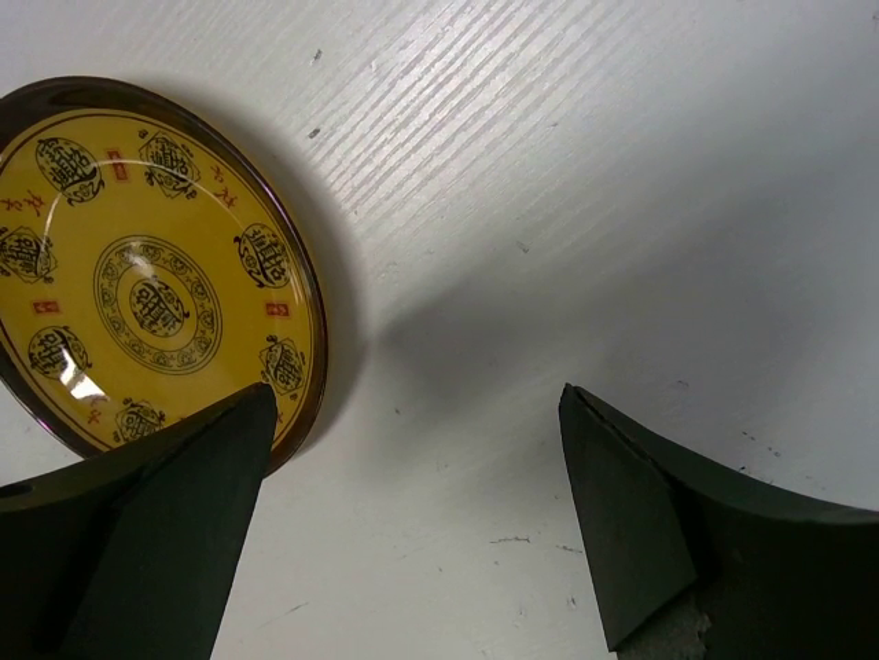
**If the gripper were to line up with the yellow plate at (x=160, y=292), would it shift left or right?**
left

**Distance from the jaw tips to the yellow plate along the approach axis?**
~5.6 cm

